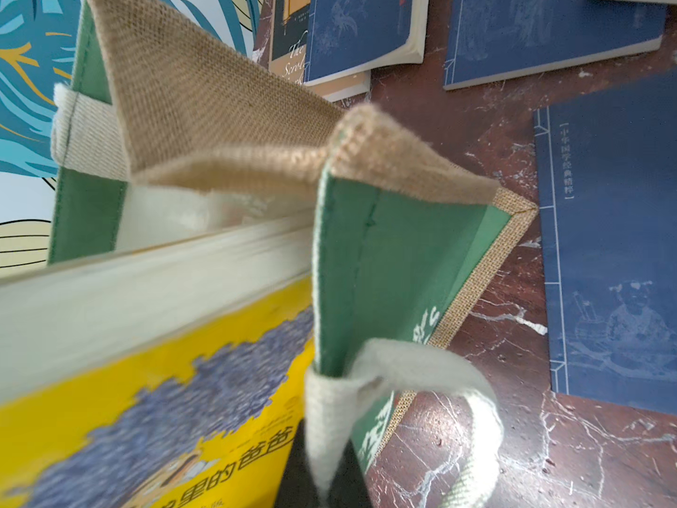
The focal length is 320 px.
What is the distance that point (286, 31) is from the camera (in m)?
0.38

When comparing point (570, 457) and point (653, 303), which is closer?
point (653, 303)

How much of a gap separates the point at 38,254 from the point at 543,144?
1.782 ft

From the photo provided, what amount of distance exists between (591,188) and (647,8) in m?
0.10

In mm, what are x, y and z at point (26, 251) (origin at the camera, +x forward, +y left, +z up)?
(362, 382, 2)

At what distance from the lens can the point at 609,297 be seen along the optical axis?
0.21 m

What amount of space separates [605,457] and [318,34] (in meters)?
0.41

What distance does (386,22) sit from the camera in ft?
0.93

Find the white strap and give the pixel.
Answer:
(330, 405)

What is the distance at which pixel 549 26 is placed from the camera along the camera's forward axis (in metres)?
0.23

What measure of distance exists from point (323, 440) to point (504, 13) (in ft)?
1.00

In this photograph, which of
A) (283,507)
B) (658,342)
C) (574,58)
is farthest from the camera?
(574,58)

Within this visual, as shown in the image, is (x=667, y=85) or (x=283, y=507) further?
(x=667, y=85)

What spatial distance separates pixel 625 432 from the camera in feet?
0.69

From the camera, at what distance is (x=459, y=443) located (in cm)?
26.6

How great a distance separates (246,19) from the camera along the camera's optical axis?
0.49 metres

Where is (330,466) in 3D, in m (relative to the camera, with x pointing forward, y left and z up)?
(0.073, 0.002, -0.046)

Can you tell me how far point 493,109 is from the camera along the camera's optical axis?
26.1 centimetres
